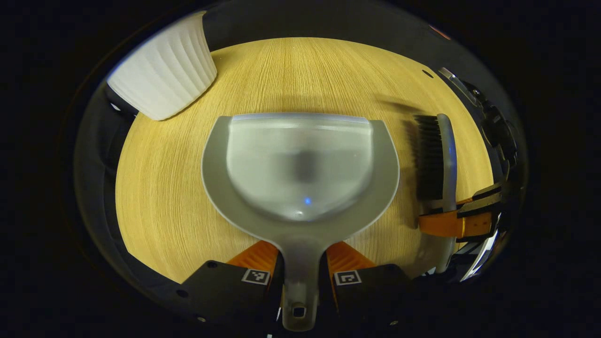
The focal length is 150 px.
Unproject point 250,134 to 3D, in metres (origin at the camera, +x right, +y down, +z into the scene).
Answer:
(-0.055, -0.047, 0.157)

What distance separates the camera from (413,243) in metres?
0.140

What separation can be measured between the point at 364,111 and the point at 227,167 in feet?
0.653

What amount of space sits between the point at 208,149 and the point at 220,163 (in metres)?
0.022

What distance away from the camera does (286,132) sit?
15.8 centimetres

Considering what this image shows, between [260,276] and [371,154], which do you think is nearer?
[260,276]

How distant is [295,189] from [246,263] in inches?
3.65

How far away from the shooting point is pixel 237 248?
0.138 metres

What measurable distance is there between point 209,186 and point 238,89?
181 millimetres

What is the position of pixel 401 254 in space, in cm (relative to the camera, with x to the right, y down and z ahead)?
(13.7, 12.7, 13.7)

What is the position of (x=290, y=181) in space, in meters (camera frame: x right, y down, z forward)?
(-0.010, 0.012, 0.152)

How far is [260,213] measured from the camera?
0.460 ft

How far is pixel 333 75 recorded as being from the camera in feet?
0.672

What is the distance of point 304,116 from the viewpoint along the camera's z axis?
0.154m

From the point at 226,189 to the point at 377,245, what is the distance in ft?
0.603

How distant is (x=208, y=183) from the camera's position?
119 mm

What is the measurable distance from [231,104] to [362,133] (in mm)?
187

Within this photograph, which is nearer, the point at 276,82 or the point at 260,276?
the point at 260,276

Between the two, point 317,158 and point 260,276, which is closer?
point 260,276

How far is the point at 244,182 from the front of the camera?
5.90 inches

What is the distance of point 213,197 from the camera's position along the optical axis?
114mm
